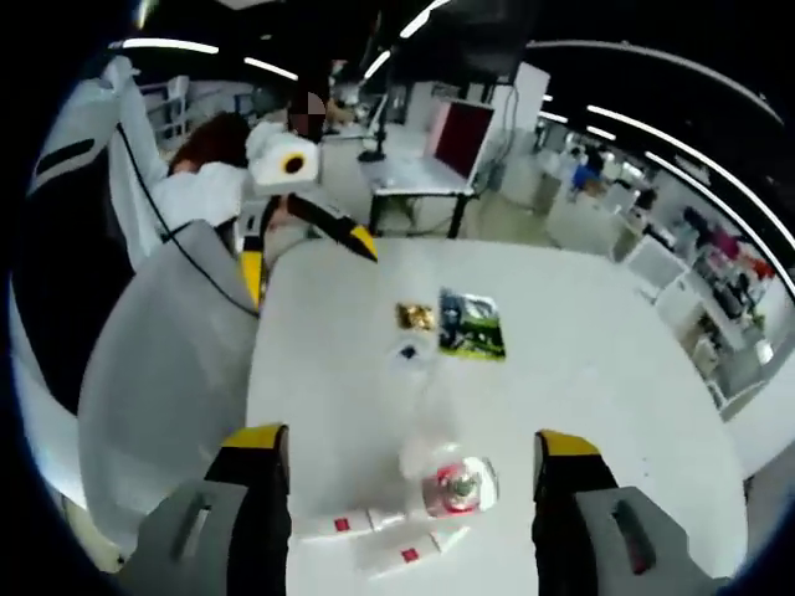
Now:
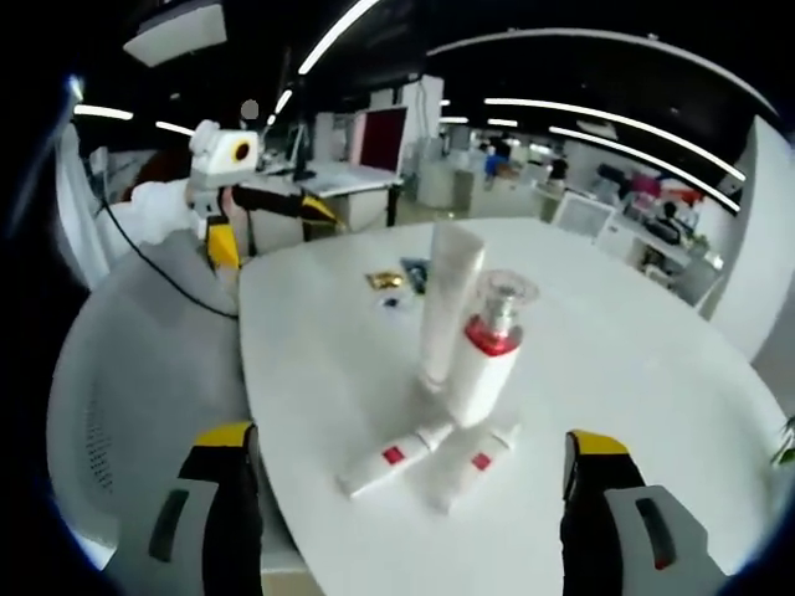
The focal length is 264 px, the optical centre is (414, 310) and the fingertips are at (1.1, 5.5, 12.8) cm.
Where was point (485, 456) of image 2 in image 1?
[415, 551]
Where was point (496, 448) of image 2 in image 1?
[428, 548]
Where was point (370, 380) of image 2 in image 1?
[356, 439]
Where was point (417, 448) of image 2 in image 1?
[364, 526]
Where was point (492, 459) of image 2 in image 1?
[420, 556]
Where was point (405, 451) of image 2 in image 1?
[352, 525]
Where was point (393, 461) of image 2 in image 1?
[340, 529]
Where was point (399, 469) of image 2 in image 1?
[345, 536]
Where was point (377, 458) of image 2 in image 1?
[328, 522]
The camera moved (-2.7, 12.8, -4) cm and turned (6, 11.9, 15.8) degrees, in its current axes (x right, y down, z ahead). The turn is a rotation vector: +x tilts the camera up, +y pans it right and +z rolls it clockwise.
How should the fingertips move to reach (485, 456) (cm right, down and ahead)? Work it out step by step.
Same point in image 1: (415, 551)
Lens distortion: too large to triangulate
Estimated depth ≈ 19.9 cm
Right of the camera ≈ 6.2 cm
Down from the camera ≈ 12.7 cm
From the fingertips = (right, down, depth) − fingertips = (6.2, 12.7, 19.9) − (1.1, 5.5, 12.8) = (5.1, 7.2, 7.1) cm
If I closed now, would that point be between the fingertips? no
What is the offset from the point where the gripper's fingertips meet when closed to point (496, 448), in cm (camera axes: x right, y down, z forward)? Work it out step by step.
Same point in image 1: (428, 548)
Lens distortion: too large to triangulate
Estimated depth ≈ 20.6 cm
Right of the camera ≈ 7.4 cm
Down from the camera ≈ 12.4 cm
From the fingertips = (right, down, depth) − fingertips = (7.4, 12.4, 20.6) − (1.1, 5.5, 12.8) = (6.3, 6.9, 7.8) cm
If I closed now, would that point be between the fingertips? no
